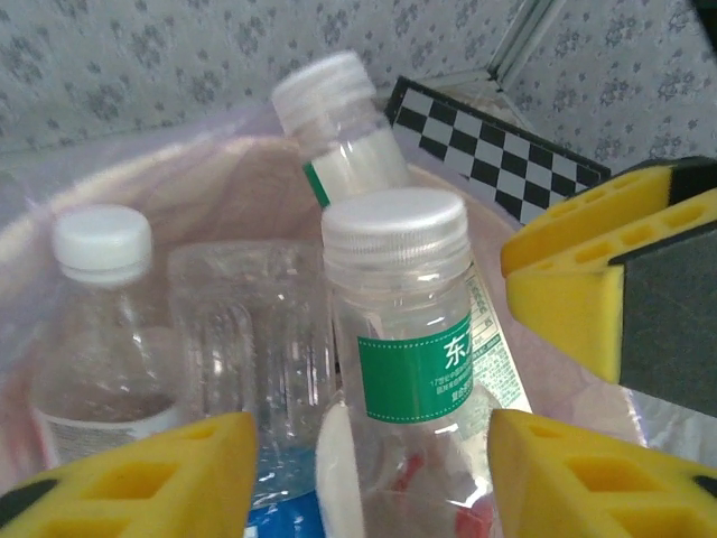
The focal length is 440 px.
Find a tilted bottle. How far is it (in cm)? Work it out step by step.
Position in the image: (336, 123)
Endpoints: (301, 147), (382, 114)
Apparent size = sqrt((382 - 301)**2 + (147 - 114)**2) = 87 px
Real size ~ 3.5 cm
Distance = focal length * real size / apparent size = 440 * 3.5 / 87 = 17.7 cm
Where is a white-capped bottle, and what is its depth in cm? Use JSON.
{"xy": [101, 325], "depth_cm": 15.7}
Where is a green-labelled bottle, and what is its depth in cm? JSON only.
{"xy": [398, 336], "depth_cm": 11.6}
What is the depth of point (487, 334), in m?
0.182
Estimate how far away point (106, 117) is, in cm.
51.6
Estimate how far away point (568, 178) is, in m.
0.638
